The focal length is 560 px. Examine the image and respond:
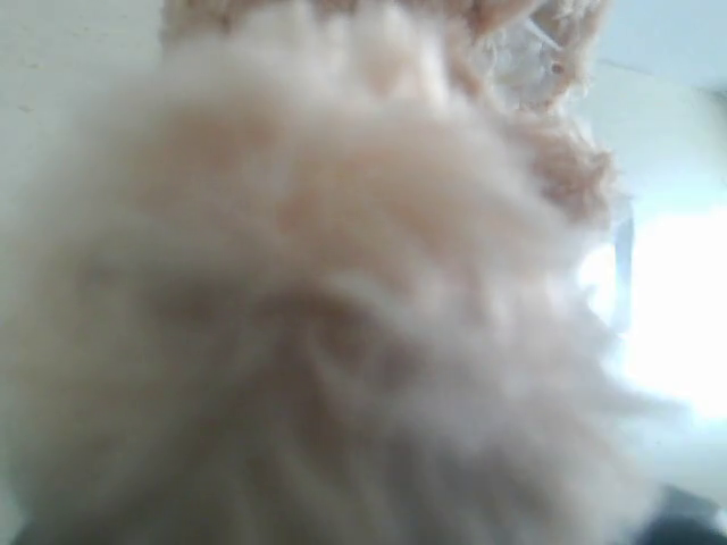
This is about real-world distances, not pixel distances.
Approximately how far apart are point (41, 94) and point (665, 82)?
2.942 ft

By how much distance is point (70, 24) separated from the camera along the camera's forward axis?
11.47 inches

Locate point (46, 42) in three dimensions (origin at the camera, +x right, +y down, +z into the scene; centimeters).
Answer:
(-15.6, -10.1, 27.9)

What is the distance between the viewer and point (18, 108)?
0.258 meters

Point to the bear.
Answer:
(318,317)

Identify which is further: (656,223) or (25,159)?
(656,223)

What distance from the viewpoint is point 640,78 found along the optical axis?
81.7cm

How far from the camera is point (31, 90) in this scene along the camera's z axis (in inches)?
10.44

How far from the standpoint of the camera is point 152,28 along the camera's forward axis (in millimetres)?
320

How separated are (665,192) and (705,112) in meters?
0.366

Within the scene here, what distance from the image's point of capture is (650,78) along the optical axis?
0.847 metres

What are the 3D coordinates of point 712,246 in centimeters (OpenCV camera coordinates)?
(44.7, 0.0, 71.8)

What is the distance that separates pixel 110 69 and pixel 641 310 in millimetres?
493

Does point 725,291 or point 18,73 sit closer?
point 18,73

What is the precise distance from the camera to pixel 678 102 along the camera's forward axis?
0.883 m

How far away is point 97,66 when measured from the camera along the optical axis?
11.43 inches

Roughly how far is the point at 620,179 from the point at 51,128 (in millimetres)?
572
